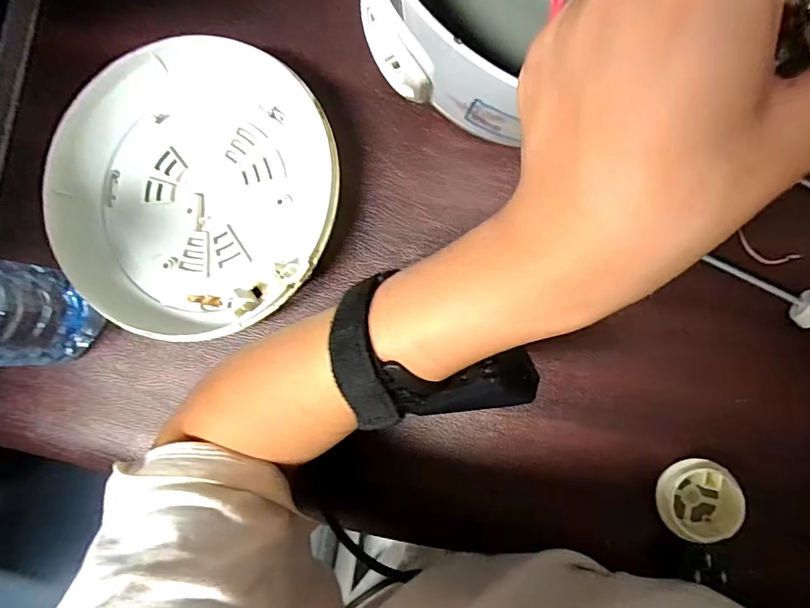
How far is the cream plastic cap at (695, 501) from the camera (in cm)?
29.7
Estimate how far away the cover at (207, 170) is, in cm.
34.9
